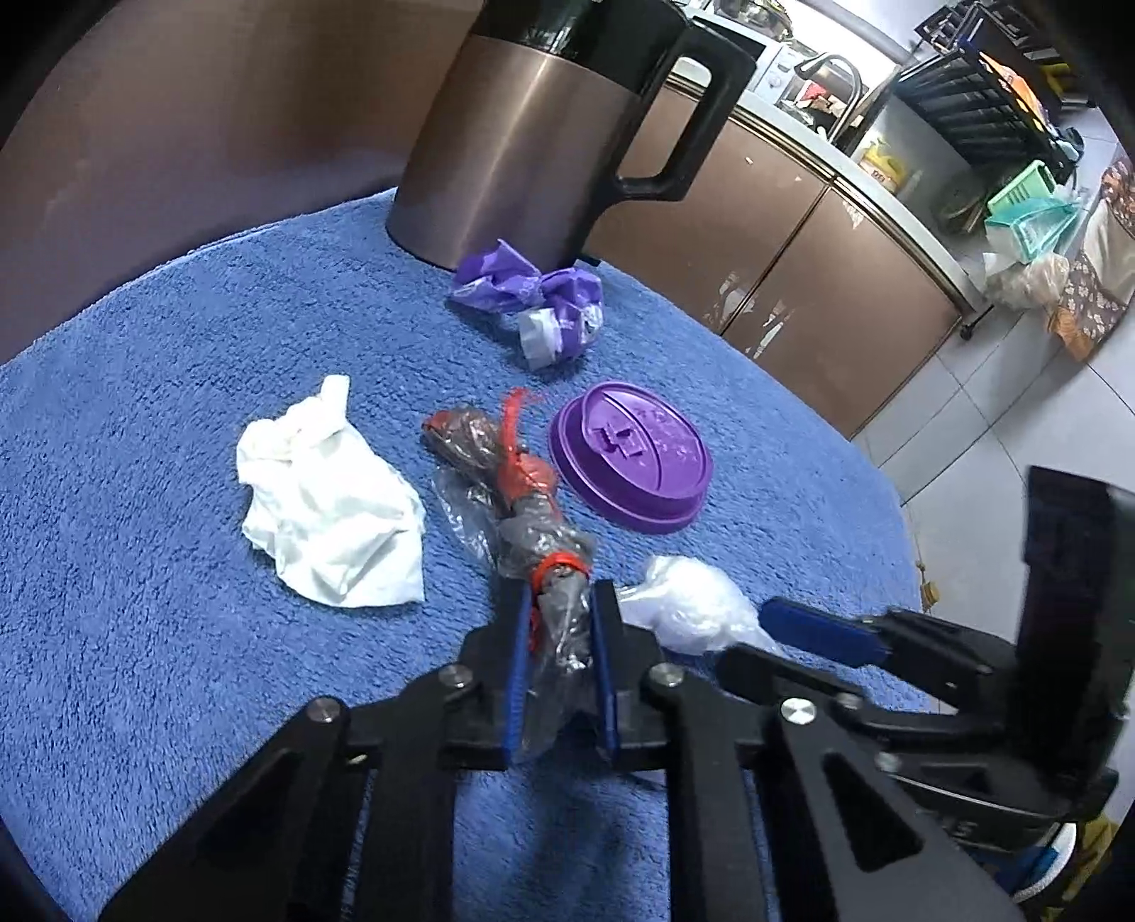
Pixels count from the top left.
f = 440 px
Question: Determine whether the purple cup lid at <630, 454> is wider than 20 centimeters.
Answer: No.

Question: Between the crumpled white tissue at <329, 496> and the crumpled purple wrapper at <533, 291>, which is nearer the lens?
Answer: The crumpled white tissue.

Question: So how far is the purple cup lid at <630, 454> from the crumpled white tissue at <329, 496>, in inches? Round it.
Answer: About 5 inches.

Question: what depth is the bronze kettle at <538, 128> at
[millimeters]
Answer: About 201 millimeters.

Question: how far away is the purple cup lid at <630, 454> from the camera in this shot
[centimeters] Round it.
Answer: About 19 centimeters.

